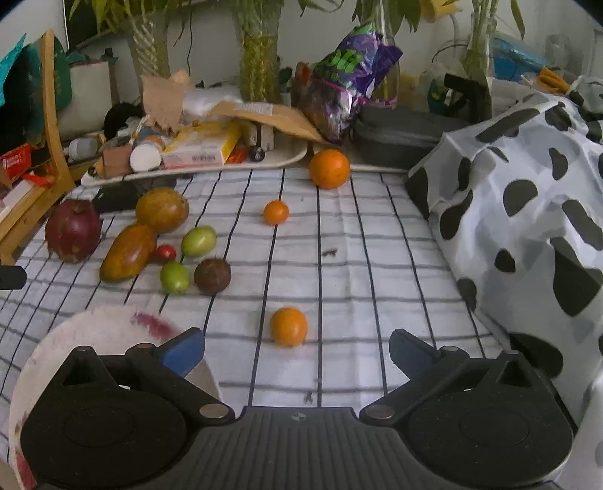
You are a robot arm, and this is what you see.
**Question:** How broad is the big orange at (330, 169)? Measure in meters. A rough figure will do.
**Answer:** It measures about 0.05 meters.

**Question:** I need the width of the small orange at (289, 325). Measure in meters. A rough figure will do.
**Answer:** About 0.03 meters.

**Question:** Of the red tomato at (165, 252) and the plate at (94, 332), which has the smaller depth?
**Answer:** The plate, it seems.

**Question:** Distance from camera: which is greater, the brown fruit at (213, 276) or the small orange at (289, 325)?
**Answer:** It's the brown fruit.

